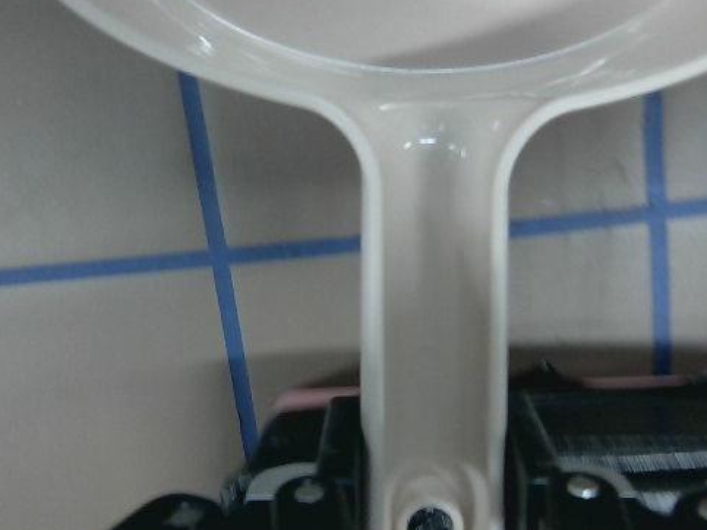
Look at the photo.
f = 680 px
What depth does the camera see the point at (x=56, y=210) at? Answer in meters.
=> ~0.311 metres
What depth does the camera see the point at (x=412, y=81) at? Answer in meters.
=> ~0.165 metres
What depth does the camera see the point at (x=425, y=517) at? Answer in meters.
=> ~0.155 metres
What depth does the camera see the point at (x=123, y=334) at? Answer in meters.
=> ~0.316 metres
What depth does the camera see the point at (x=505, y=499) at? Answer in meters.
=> ~0.132 metres
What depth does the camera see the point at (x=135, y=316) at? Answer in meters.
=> ~0.315 metres
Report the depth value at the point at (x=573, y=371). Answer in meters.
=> ~0.308 metres
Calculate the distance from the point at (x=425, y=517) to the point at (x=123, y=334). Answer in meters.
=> ~0.205 metres
